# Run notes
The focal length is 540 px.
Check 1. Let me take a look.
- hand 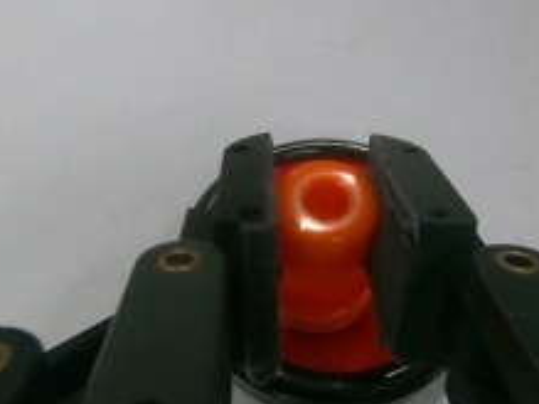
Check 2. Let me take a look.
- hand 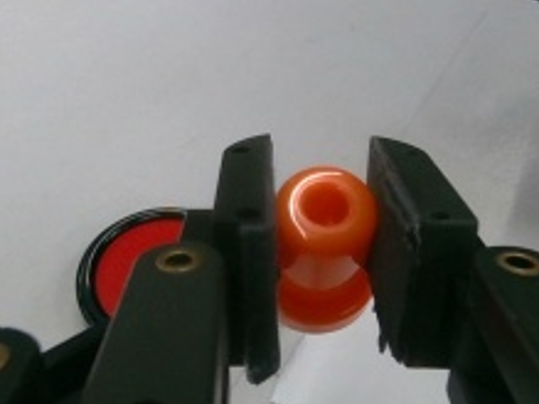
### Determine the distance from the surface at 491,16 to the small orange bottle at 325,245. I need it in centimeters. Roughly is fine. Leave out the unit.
39

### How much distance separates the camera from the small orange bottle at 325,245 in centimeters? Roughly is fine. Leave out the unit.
9

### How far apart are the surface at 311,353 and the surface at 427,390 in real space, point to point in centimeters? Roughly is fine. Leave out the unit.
5

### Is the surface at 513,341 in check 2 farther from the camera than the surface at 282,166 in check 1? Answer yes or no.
no

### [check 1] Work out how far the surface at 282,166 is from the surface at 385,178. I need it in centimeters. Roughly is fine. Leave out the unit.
4

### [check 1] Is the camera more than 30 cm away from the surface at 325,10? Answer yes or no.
no

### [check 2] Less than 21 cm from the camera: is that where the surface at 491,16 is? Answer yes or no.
no

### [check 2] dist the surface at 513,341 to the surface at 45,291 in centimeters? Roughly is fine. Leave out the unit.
19

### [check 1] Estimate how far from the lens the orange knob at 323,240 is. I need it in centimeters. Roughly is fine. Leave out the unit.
10

